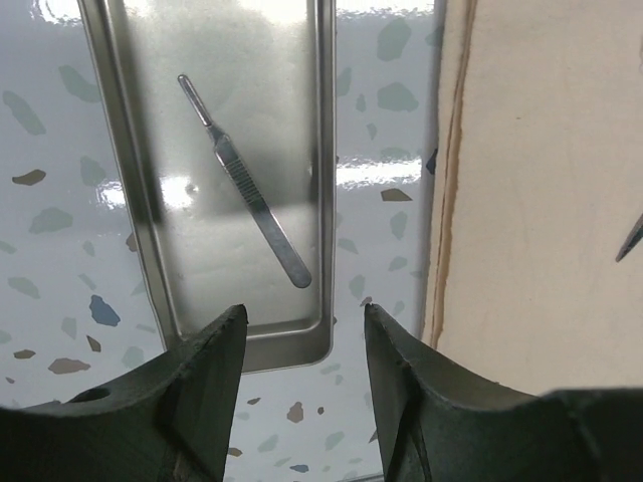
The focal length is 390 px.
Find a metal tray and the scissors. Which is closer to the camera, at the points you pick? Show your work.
Metal tray: pixel (257, 59), depth ≈ 17.1 cm
Scissors: pixel (628, 245), depth ≈ 25.8 cm
Comparison: 17.1 < 25.8
Closer to the camera: metal tray
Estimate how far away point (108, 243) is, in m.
0.195
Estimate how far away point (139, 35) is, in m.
0.159
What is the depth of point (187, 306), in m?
0.220
